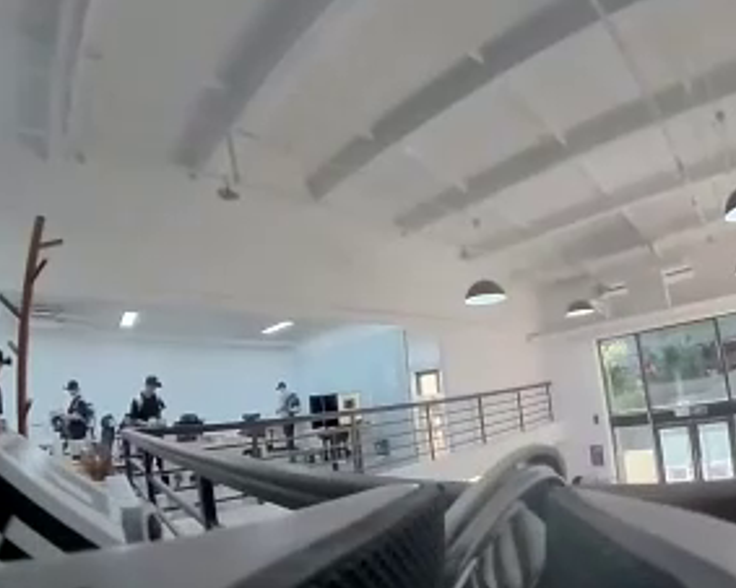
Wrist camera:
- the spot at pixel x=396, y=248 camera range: 5.65 meters
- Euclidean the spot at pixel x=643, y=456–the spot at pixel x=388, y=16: 6.49 meters
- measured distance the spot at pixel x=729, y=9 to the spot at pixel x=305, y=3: 3.18 meters
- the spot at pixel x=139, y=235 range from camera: 4.30 meters
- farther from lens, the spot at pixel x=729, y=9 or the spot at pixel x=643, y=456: the spot at pixel x=643, y=456
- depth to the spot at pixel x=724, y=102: 2.54 meters
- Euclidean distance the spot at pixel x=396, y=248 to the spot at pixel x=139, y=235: 3.21 meters
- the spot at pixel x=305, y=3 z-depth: 2.43 meters
